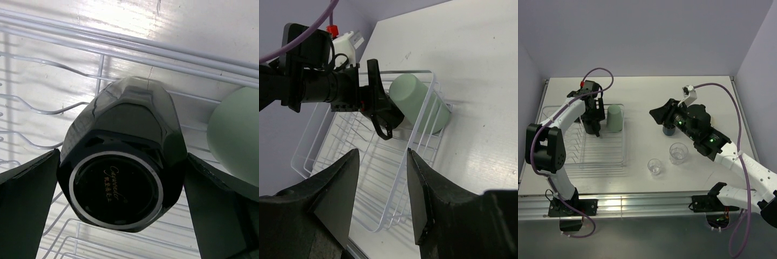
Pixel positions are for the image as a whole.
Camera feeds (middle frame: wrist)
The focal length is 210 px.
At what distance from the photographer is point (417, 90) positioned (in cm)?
37.2

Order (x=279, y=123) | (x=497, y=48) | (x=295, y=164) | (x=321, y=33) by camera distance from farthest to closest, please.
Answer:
(x=295, y=164) → (x=279, y=123) → (x=497, y=48) → (x=321, y=33)

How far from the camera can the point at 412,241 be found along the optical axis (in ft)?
1.38

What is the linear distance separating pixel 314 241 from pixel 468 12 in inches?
24.33

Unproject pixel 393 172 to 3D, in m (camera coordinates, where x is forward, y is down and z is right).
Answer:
(0.512, 0.103, 0.012)

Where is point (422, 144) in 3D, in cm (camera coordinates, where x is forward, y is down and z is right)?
(48.5, 3.4, 7.8)

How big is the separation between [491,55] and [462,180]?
0.27 m

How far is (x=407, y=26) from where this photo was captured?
684 mm

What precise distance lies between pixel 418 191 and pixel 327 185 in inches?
1.46

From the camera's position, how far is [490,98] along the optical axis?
0.42 metres

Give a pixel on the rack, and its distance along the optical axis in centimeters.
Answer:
[369,178], 55.9 centimeters

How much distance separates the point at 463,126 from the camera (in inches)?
17.08

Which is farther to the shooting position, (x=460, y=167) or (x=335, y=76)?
(x=460, y=167)

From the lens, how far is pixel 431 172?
10.0cm

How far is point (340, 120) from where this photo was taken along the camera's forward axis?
753 mm

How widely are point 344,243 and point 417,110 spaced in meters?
0.31

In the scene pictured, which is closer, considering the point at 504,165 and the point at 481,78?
the point at 504,165

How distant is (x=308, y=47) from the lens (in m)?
0.31
